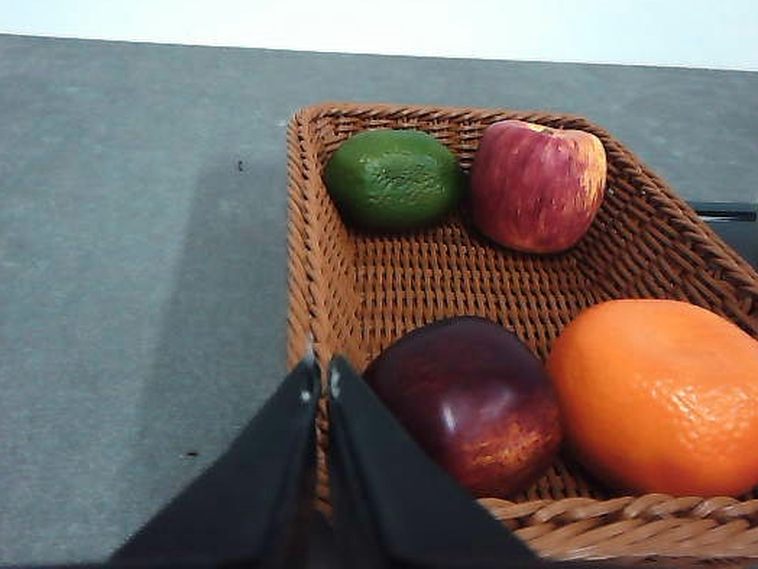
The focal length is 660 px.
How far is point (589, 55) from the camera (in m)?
0.747
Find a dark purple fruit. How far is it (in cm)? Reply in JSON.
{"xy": [469, 403], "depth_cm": 20.2}
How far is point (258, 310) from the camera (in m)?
0.338
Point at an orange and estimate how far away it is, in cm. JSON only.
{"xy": [664, 395], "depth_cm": 21.1}
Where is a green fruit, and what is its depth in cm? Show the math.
Location: (394, 178)
Edges: (394, 129), (394, 232)
Apparent size = 232 - 129 = 103 px
Physical size ~ 5.8 cm
Depth = focal length * physical size / apparent size = 660 * 5.8 / 103 = 37.2 cm
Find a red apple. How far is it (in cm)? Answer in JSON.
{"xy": [538, 184], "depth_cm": 33.9}
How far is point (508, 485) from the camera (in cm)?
20.4
